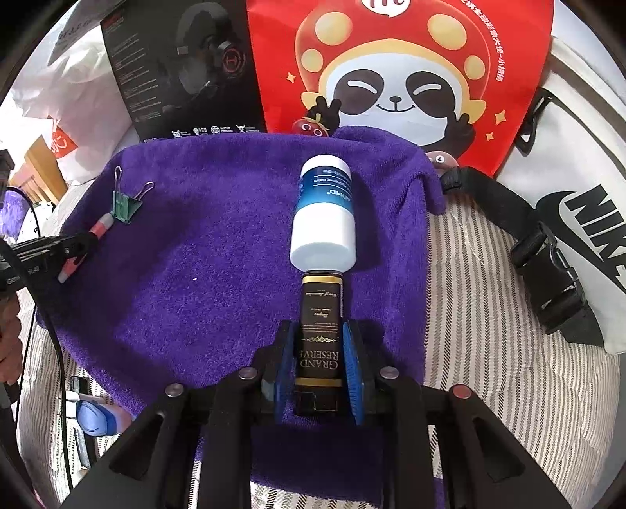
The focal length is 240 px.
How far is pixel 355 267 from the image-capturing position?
0.480ft

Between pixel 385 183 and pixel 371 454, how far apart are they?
6.67 inches

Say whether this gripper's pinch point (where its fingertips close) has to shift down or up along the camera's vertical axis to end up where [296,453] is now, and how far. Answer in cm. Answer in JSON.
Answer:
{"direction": "down", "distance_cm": 5.6}

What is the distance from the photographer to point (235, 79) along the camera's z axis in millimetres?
166

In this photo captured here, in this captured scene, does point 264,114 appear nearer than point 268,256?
No

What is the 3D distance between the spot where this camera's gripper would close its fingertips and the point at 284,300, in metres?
0.028

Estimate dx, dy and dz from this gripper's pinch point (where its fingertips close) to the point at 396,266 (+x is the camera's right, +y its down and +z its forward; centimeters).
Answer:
(4.2, -3.6, 0.0)

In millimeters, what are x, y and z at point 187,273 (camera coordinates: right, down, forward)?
(-89, 5, 148)

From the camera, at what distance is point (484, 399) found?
10.5 cm

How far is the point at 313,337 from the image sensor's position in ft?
0.385

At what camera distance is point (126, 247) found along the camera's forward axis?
0.162 m

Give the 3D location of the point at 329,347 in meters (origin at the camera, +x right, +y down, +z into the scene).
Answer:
(0.005, 0.040, 0.115)

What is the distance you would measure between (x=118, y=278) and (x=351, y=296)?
183 mm

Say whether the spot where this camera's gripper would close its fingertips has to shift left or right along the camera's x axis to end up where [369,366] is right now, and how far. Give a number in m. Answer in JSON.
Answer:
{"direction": "right", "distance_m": 0.017}

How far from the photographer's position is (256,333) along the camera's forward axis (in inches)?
5.04

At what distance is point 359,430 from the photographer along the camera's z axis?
98 millimetres

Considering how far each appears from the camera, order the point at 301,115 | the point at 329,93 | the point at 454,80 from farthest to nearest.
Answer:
the point at 301,115 → the point at 329,93 → the point at 454,80

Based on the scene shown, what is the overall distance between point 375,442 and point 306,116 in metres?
0.231

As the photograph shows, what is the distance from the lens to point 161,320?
0.431 ft

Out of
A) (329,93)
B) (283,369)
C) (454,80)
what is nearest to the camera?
(283,369)

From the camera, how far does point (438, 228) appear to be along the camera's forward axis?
16.9 centimetres

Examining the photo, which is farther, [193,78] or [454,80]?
[193,78]

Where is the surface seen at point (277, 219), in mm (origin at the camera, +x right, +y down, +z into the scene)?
(-29, -33, 167)

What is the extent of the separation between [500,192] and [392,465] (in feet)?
0.705

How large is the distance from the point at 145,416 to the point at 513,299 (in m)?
0.221

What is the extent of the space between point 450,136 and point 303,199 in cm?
13.7
